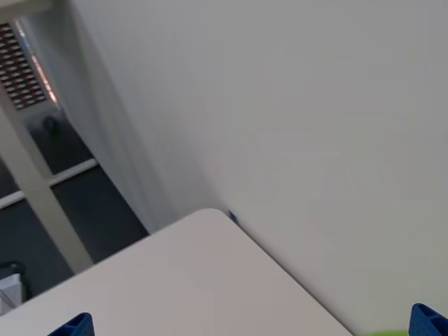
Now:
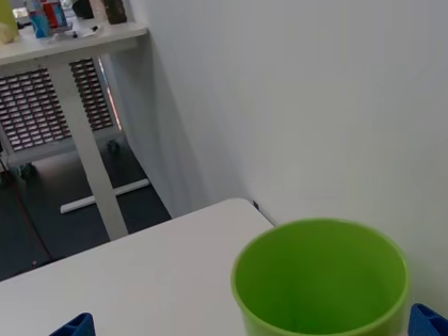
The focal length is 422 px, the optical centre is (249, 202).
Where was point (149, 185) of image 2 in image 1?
[97, 165]
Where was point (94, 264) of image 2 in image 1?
[22, 333]
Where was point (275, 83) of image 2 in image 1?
[256, 62]
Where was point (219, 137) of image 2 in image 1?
[173, 126]
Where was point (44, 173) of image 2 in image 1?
out of view
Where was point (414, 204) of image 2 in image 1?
out of view
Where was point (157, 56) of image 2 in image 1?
[79, 19]
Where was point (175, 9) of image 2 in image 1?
out of view
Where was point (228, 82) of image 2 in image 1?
[179, 57]
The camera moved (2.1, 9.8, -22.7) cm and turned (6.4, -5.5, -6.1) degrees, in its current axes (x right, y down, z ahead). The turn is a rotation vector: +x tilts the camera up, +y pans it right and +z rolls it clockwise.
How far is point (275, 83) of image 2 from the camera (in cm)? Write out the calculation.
In image 1: (256, 62)
Lens distortion: small
With the camera's turn undone = (256, 62) rotated by (-6.4, 5.5, 6.1) degrees = (308, 115)
Disparity in x = 308 - 275 = 33 px
Pixels from centre = 308 - 249 = 59 px
Depth = (focal length × move right - pixels from centre × move ahead) / disparity = (422 × 2.1 - 59 × (-22.7)) / 33 = (886.2 - (-1339.3)) / 33 = 2225.5 / 33 = 67.4 cm
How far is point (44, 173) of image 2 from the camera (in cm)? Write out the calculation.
In image 1: out of view, so can't triangulate
Depth ≈ 322.7 cm
